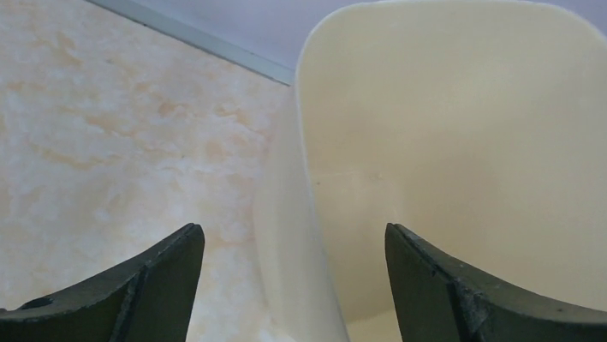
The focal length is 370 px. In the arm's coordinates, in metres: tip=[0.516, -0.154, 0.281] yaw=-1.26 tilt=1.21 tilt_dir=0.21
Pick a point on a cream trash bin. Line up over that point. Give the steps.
Cream trash bin: pixel (462, 133)
Where the gripper would land: (231, 282)
Gap right in the picture ≈ 0.174 m
Gap up in the picture ≈ 0.115 m
Picture right, in the arm's axes = (cos(yaw), sin(yaw)) = (cos(-1.26), sin(-1.26)) = (0.306, -0.952)
Picture up, in the arm's axes = (-sin(yaw), cos(yaw)) = (0.952, 0.306)
Move = gap right * picture right + gap up * picture up = 0.174 * (0.306, -0.952) + 0.115 * (0.952, 0.306) = (0.163, -0.130) m
Goal = tip + move = (0.516, -0.154) + (0.163, -0.130) = (0.679, -0.284) m
Distance to move = sqrt(0.163^2 + (-0.130)^2) = 0.208 m
Lined up to begin with (within 0.02 m)? 0.208 >= 0.02, so no
